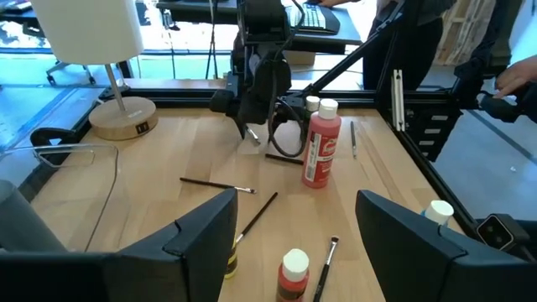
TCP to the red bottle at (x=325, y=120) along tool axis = 316 mm
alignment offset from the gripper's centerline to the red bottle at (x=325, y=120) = right 72 mm, then down 39 mm
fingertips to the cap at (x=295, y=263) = 193 mm
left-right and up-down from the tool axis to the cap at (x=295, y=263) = right 15 mm, then down 146 mm
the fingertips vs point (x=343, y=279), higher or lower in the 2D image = higher
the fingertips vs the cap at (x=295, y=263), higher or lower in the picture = higher
